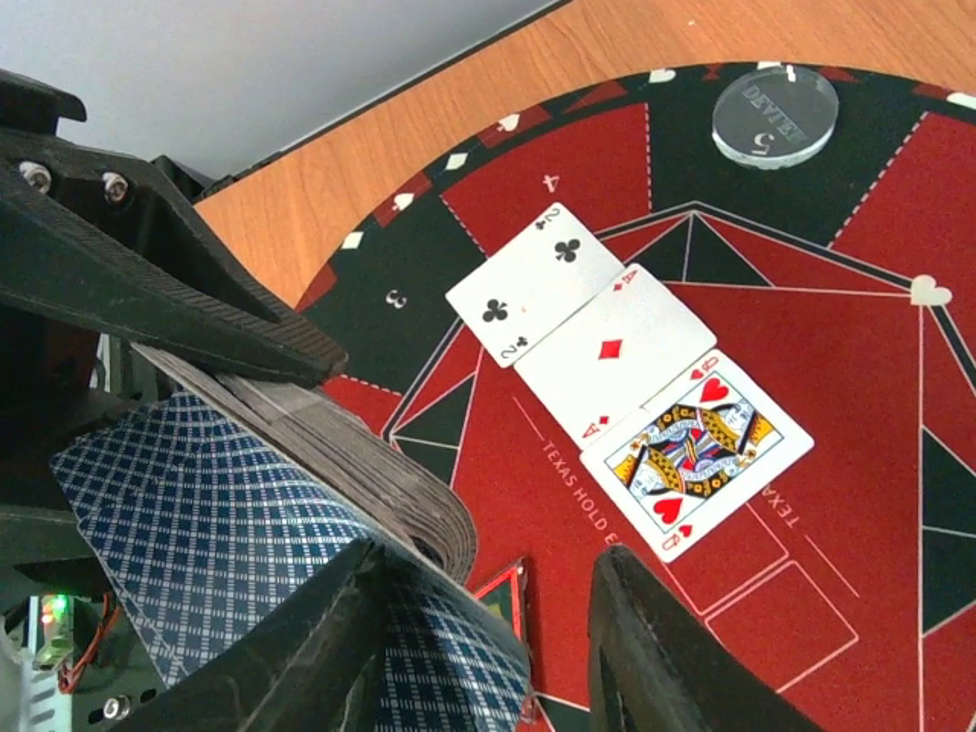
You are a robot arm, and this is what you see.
<question>Estimate the actual length of the face-up card at (546, 273). I need it in inches. Number only.</question>
<answer>3</answer>
<question>Range to the face-up card at (546, 273)? I need it in inches. Number only.</question>
<answer>13</answer>
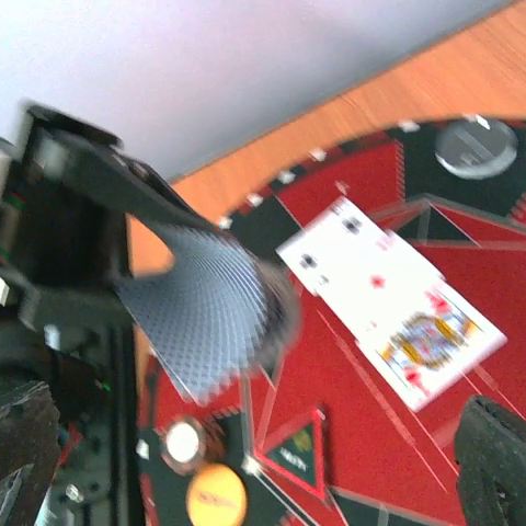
<question>Range to the yellow disc at (216, 498)? I need it in inches. Number only.</question>
<answer>13</answer>
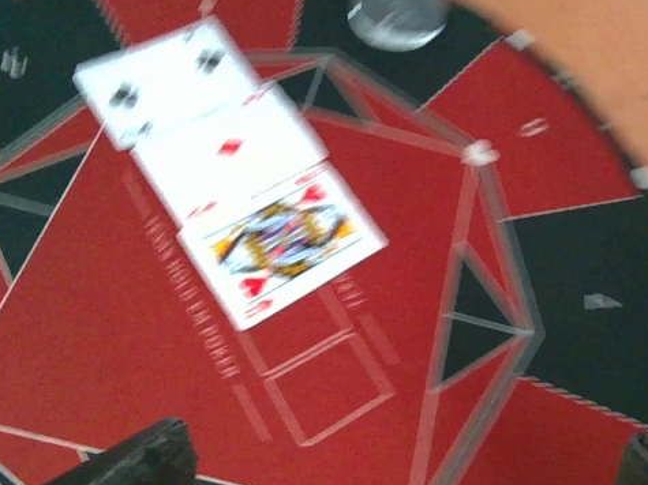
<question>Range to the face-up card at (232, 154)? I need it in inches. Number only.</question>
<answer>12</answer>
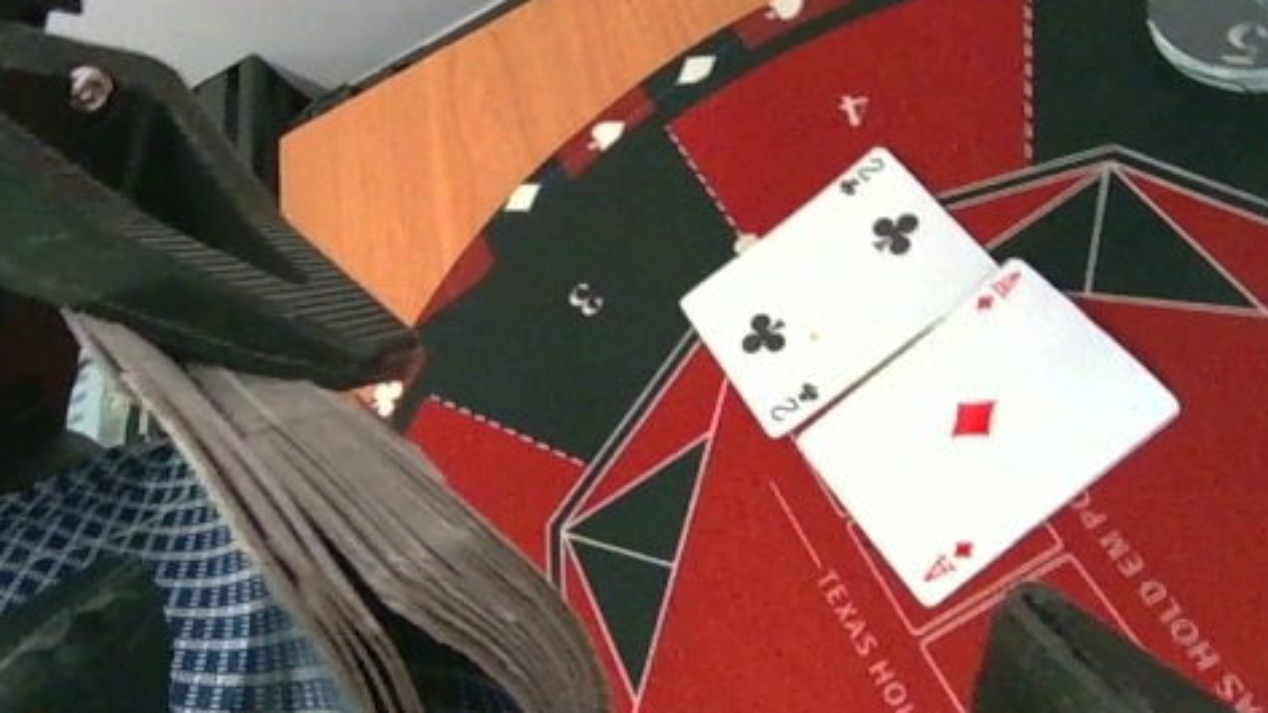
<question>Range to the face-up card at (1014, 406)? I need it in inches. Number only.</question>
<answer>11</answer>
